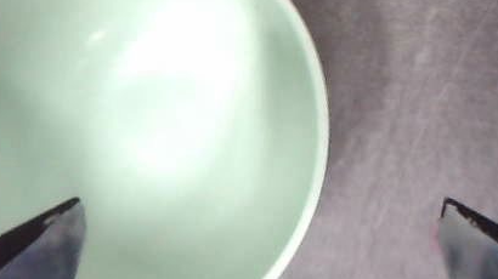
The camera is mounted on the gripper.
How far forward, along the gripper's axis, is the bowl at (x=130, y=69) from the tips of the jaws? 3.9 inches.
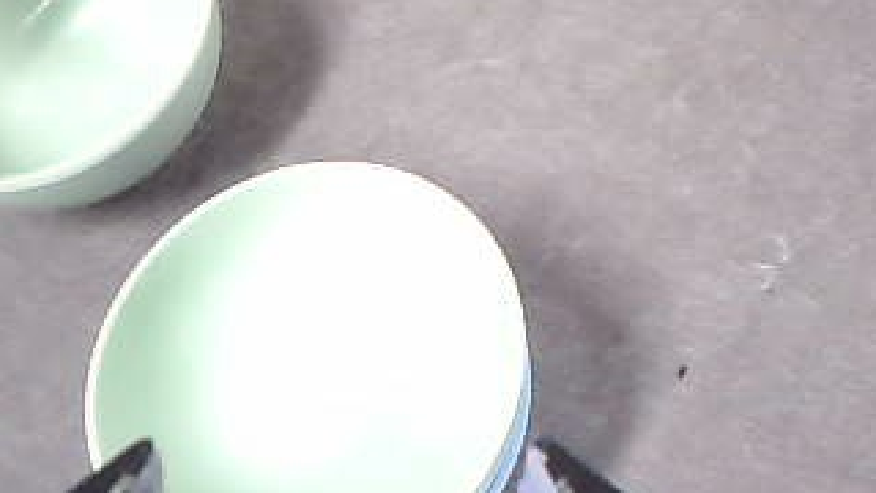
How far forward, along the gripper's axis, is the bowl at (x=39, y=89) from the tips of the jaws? 14.7 inches.
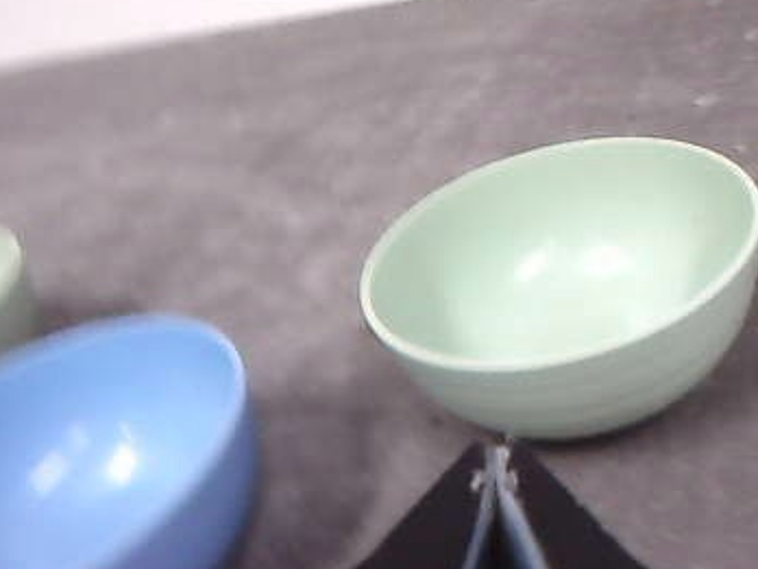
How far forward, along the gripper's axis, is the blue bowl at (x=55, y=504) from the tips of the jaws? 7.5 inches.
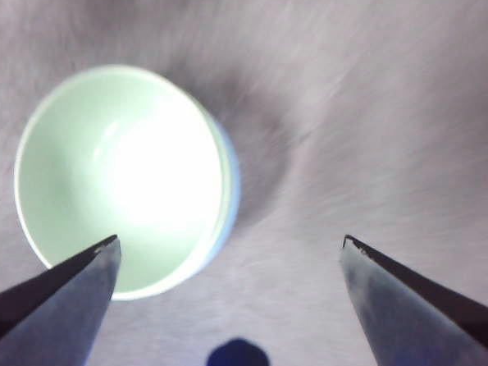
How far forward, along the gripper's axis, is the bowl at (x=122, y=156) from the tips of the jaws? 6.2 inches.
